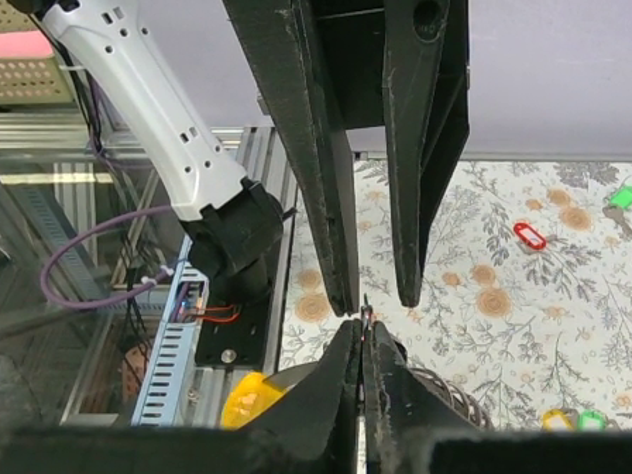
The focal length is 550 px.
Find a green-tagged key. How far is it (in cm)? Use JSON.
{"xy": [627, 193], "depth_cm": 73.1}
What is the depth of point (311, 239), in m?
0.679
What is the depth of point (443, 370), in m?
0.564
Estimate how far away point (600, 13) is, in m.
0.686
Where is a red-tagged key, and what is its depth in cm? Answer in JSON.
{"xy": [529, 236], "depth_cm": 68.1}
